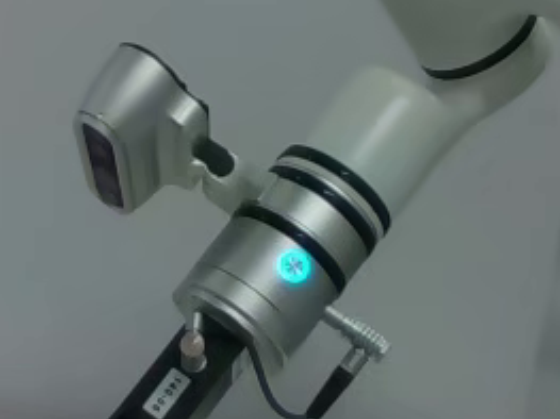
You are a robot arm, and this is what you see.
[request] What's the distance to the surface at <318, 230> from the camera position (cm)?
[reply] 48.2 centimetres.
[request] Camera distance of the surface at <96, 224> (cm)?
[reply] 76.8 centimetres.
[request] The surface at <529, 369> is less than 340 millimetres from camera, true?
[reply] Nope.
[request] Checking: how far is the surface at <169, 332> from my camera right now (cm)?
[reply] 77.5 centimetres.
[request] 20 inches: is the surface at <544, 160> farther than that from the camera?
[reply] Yep.
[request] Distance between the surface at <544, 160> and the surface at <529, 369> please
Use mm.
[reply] 122 millimetres.
